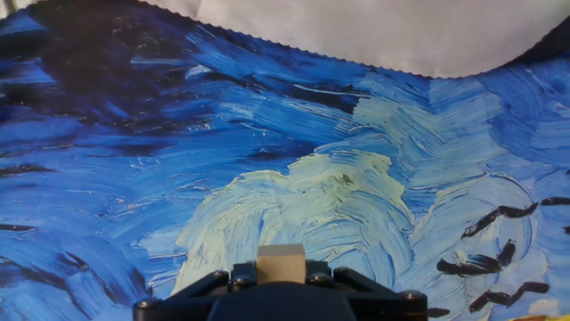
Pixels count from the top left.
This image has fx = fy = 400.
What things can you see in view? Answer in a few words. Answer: A tan block, black gripper fingers, a painted-looking blue cloth, a pale surface
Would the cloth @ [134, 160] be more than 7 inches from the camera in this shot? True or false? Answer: True
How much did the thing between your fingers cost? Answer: I can't tell its price from a photo.
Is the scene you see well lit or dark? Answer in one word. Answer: Lit
